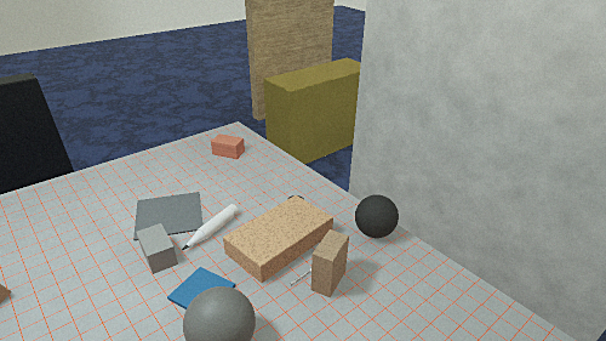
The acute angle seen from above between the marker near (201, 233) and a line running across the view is 57 degrees.
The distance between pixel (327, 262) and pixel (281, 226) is 0.105 meters.
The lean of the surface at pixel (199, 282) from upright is 90 degrees.
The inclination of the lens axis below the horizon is 32 degrees.
